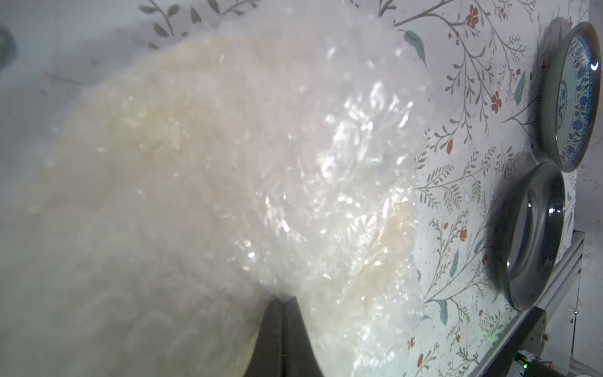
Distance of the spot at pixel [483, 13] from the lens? 167 mm
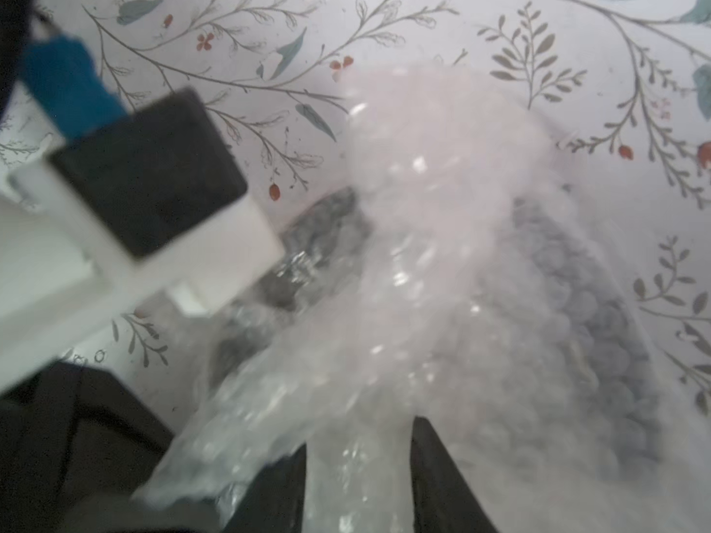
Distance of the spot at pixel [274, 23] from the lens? 179 mm
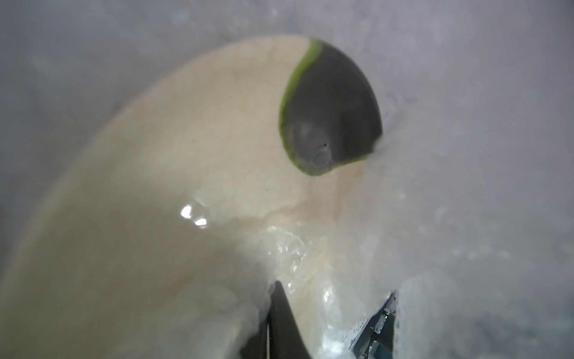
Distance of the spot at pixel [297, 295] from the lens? 101 mm
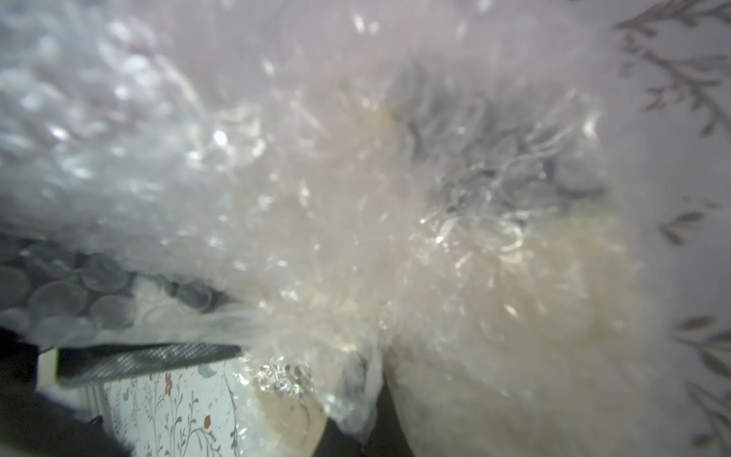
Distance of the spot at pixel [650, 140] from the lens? 67 mm
